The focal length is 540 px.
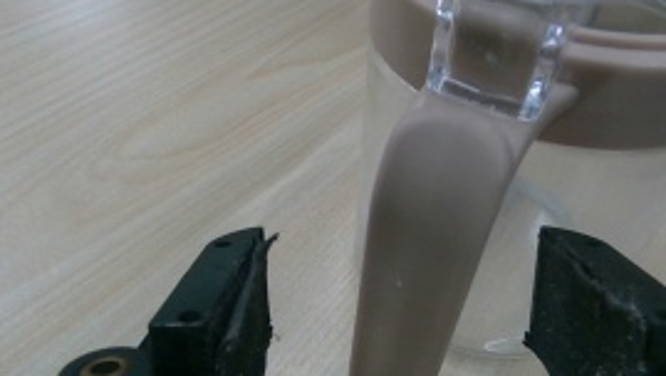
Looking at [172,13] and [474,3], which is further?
[172,13]

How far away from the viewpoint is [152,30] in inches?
10.72

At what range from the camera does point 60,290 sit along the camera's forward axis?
0.519 feet

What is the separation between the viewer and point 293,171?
0.651ft

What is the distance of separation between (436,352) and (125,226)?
0.121 meters

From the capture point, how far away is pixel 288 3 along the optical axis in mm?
298

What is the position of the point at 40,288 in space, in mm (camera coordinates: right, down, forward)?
(-85, 29, 159)

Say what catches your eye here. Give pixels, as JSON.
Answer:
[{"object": "tan band", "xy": [627, 80]}]

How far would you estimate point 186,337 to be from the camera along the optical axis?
68mm

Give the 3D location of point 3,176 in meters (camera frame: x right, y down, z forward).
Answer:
(-0.115, -0.004, 0.193)

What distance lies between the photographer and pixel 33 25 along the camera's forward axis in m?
0.272

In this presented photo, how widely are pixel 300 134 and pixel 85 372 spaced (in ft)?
0.511

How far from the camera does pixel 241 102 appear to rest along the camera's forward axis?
229 millimetres

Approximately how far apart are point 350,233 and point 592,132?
0.334ft

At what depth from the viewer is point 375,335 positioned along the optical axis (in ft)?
0.308

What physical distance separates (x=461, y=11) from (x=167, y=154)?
0.154m

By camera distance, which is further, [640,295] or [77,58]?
[77,58]
